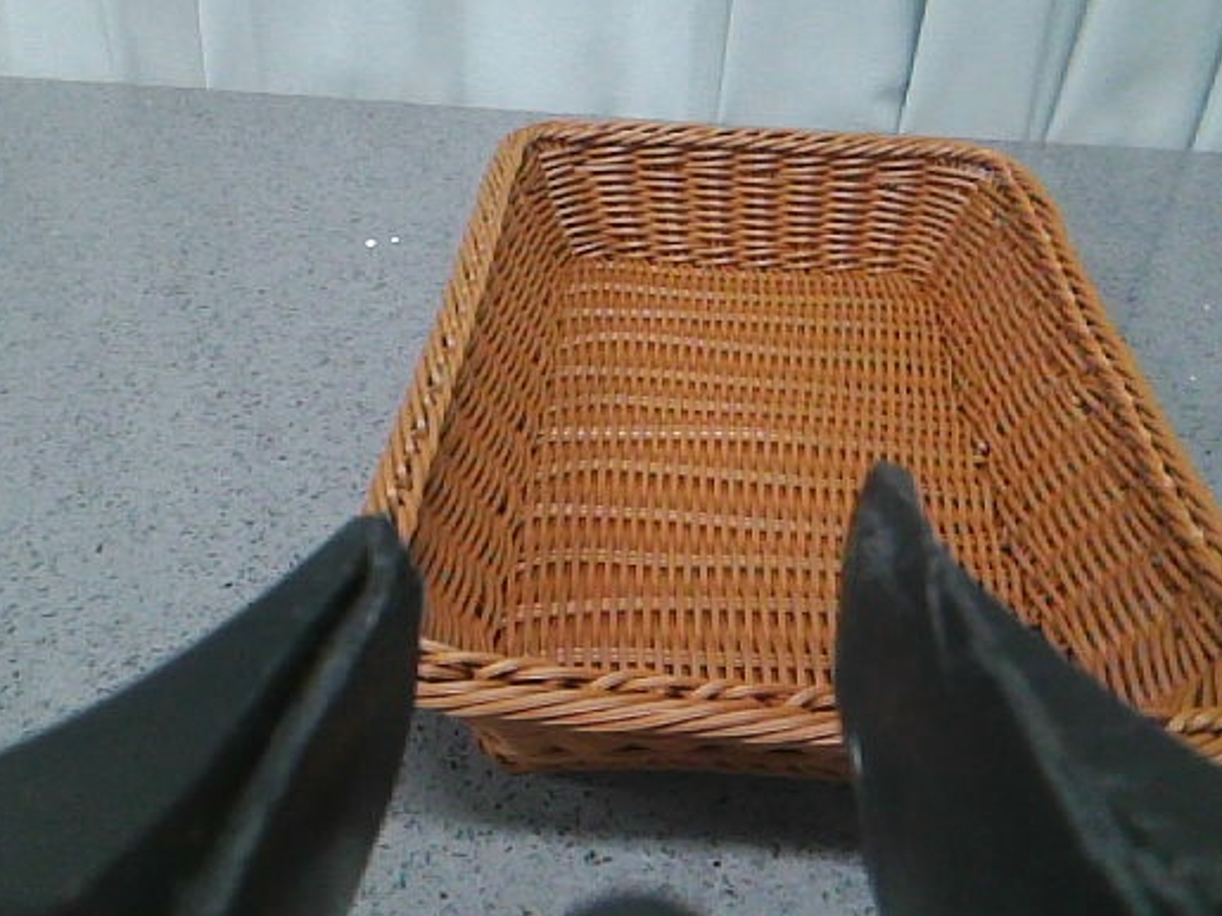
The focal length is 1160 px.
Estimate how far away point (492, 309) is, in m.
0.432
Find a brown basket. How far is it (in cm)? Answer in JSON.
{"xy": [701, 321], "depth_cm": 51.3}
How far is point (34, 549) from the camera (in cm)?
38.9
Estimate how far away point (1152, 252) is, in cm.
61.8
